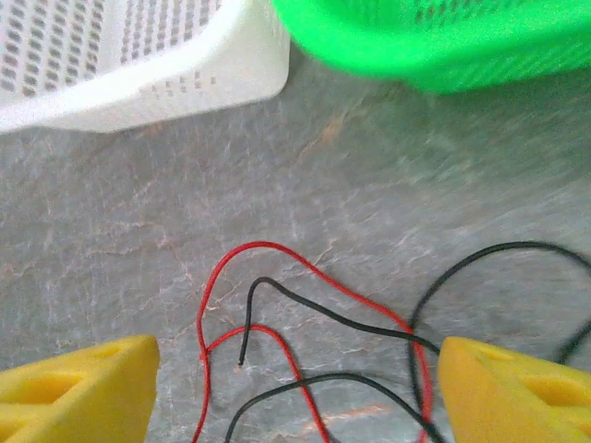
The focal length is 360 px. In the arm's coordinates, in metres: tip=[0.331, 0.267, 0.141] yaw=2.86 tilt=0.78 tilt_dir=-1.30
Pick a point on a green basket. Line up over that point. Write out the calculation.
Green basket: at (440, 45)
Spot straight below the gripper: (401, 318)
Error right in the picture ≈ 0.038 m
Error up in the picture ≈ 0.090 m
Picture right, in the arm's axes = (cos(yaw), sin(yaw)) = (cos(2.86), sin(2.86)) = (-0.961, 0.278)
Picture up, in the arm's axes = (-sin(yaw), cos(yaw)) = (-0.278, -0.961)
Move = error right · picture right + error up · picture up = 0.038 · (-0.961, 0.278) + 0.090 · (-0.278, -0.961) = (-0.062, -0.076) m
New position = tip + move = (0.331, 0.267) + (-0.062, -0.076) = (0.269, 0.191) m
Length of the move = √((-0.062)² + (-0.076)²) = 0.098 m
Lined up already (within 0.02 m)? 0.098 ≥ 0.02, so no
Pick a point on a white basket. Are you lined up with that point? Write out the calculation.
White basket: at (89, 65)
Spot straight below the gripper: (401, 318)
Error right in the picture ≈ -0.257 m
Error up in the picture ≈ 0.214 m
Picture right, in the arm's axes = (cos(yaw), sin(yaw)) = (cos(2.86), sin(2.86)) = (-0.961, 0.278)
Picture up, in the arm's axes = (-sin(yaw), cos(yaw)) = (-0.278, -0.961)
Move = error right · picture right + error up · picture up = -0.257 · (-0.961, 0.278) + 0.214 · (-0.278, -0.961) = (0.187, -0.277) m
New position = tip + move = (0.331, 0.267) + (0.187, -0.277) = (0.518, -0.010) m
Length of the move = √(0.187² + (-0.277)²) = 0.334 m
Lined up (within 0.02 m)? 0.334 ≥ 0.02, so no
